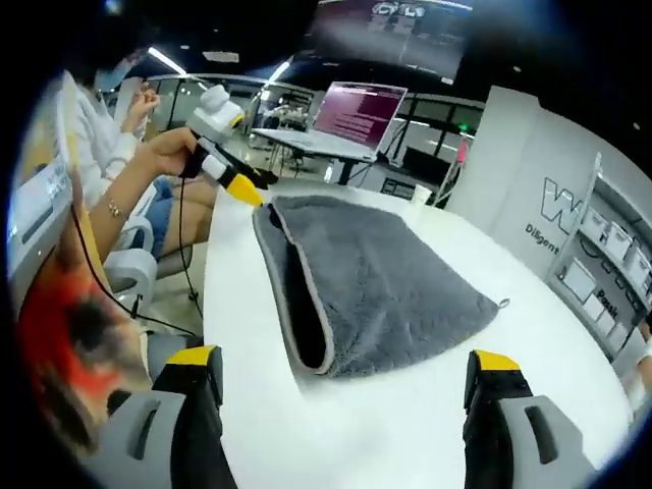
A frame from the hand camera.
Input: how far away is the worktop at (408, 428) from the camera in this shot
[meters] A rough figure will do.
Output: 0.12
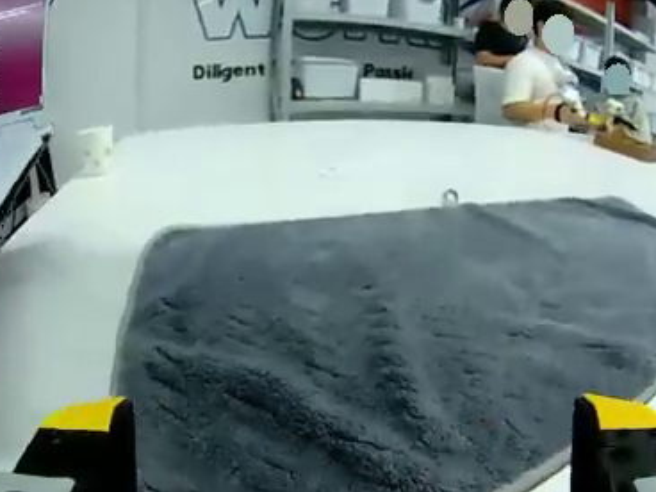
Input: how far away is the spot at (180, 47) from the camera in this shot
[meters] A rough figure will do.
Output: 2.24
